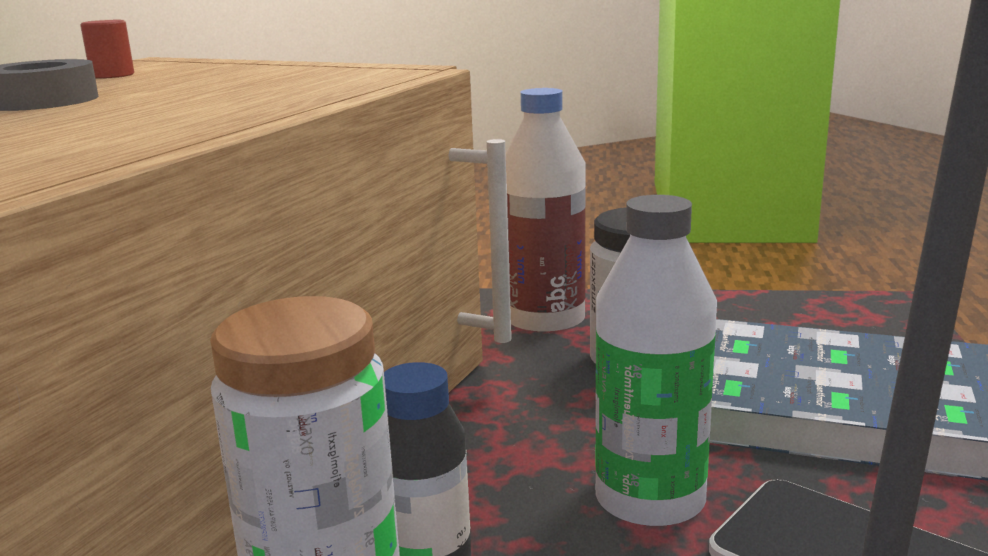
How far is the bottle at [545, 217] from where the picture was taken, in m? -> approximately 0.648 m
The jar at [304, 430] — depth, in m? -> approximately 0.298 m
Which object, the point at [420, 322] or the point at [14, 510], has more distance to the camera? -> the point at [420, 322]
